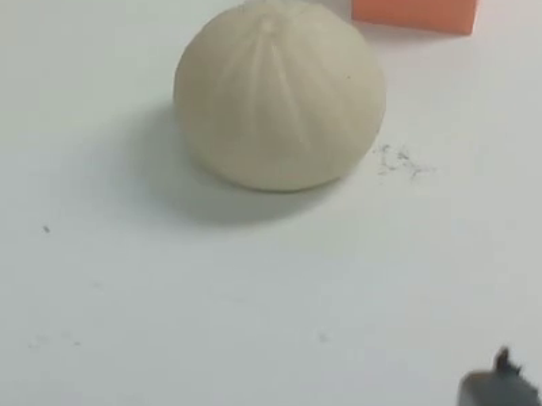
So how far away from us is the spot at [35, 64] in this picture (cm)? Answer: Approx. 35.1 cm.
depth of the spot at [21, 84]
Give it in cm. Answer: Approx. 34.4 cm.
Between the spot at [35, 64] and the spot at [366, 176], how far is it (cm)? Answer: Approx. 10.4 cm.
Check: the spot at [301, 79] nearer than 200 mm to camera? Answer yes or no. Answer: No.
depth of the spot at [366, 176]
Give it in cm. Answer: Approx. 31.5 cm.
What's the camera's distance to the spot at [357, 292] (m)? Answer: Approx. 0.288 m.
